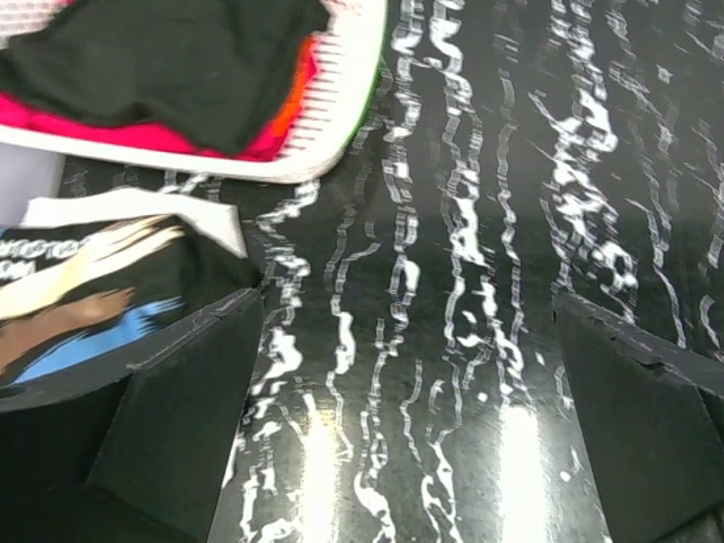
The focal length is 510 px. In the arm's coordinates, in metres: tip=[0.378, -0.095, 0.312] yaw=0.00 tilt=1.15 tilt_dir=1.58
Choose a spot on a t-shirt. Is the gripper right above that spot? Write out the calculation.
T-shirt: pixel (87, 289)
Going straight down, the gripper lands at: (415, 363)
Offset right in the image ≈ -0.261 m
Offset up in the image ≈ 0.049 m
Image right, in the arm's axes = (cos(yaw), sin(yaw)) = (cos(0.00), sin(0.00)) = (1.000, 0.000)
Image up, in the arm's axes = (-sin(yaw), cos(yaw)) = (0.000, 1.000)
Move = offset right × image right + offset up × image up = -0.261 × (1.000, 0.000) + 0.049 × (0.000, 1.000) = (-0.261, 0.049) m
Goal = tip + move = (0.378, -0.095) + (-0.261, 0.049) = (0.117, -0.046) m
Distance to move = √((-0.261)² + 0.049²) = 0.266 m
Lined up (within 0.02 m)? 0.266 ≥ 0.02, so no
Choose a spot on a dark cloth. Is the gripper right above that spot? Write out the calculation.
Dark cloth: pixel (182, 32)
Going straight down, the gripper lands at: (415, 363)
Offset right in the image ≈ -0.196 m
Offset up in the image ≈ 0.257 m
Image right, in the arm's axes = (cos(yaw), sin(yaw)) = (cos(0.00), sin(0.00)) = (1.000, 0.000)
Image up, in the arm's axes = (-sin(yaw), cos(yaw)) = (0.000, 1.000)
Move = offset right × image right + offset up × image up = -0.196 × (1.000, 0.000) + 0.257 × (0.000, 1.000) = (-0.196, 0.257) m
Goal = tip + move = (0.378, -0.095) + (-0.196, 0.257) = (0.182, 0.162) m
Distance to move = √((-0.196)² + 0.257²) = 0.323 m
Lined up (within 0.02 m)? 0.323 ≥ 0.02, so no
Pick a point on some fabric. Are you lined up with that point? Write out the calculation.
Fabric: pixel (214, 219)
Going straight down, the gripper lands at: (415, 363)
Offset right in the image ≈ -0.186 m
Offset up in the image ≈ 0.124 m
Image right, in the arm's axes = (cos(yaw), sin(yaw)) = (cos(0.00), sin(0.00)) = (1.000, 0.000)
Image up, in the arm's axes = (-sin(yaw), cos(yaw)) = (0.000, 1.000)
Move = offset right × image right + offset up × image up = -0.186 × (1.000, 0.000) + 0.124 × (0.000, 1.000) = (-0.186, 0.124) m
Goal = tip + move = (0.378, -0.095) + (-0.186, 0.124) = (0.192, 0.029) m
Distance to move = √((-0.186)² + 0.124²) = 0.224 m
Lined up (within 0.02 m)? 0.224 ≥ 0.02, so no
